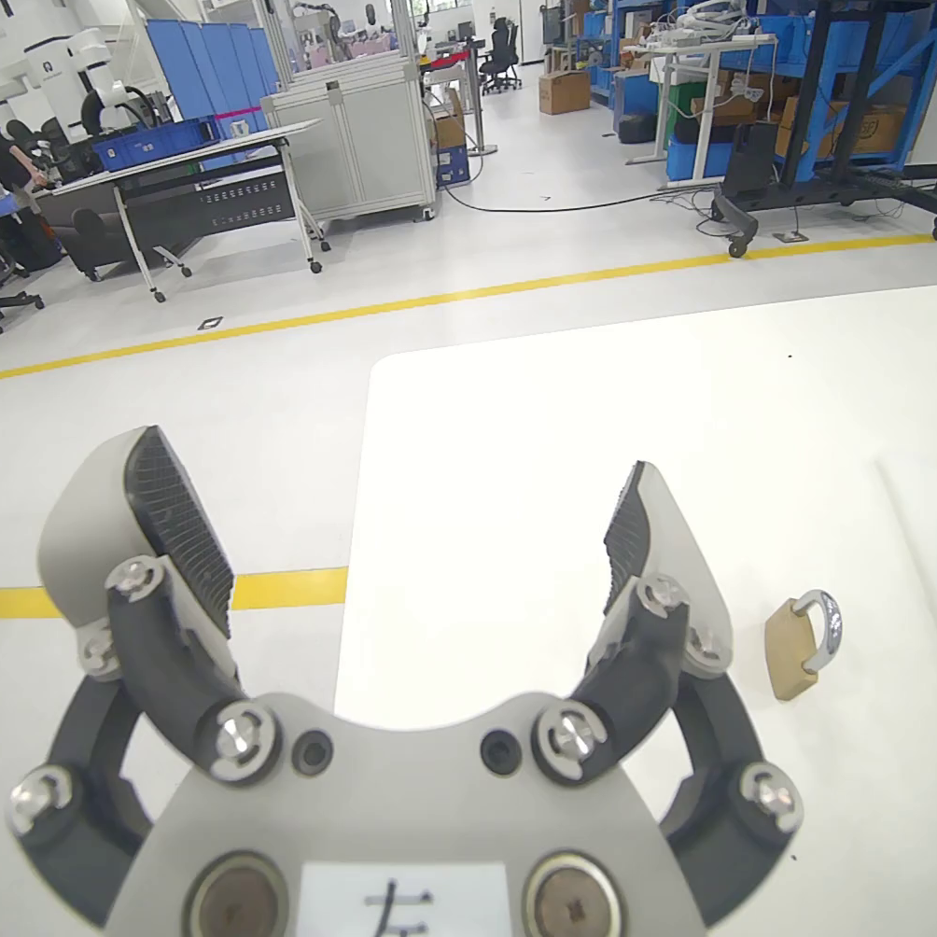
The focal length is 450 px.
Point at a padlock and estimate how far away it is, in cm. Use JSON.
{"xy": [797, 649], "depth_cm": 21.5}
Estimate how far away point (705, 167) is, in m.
2.61
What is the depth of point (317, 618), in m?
1.08
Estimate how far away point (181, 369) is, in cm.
205.7
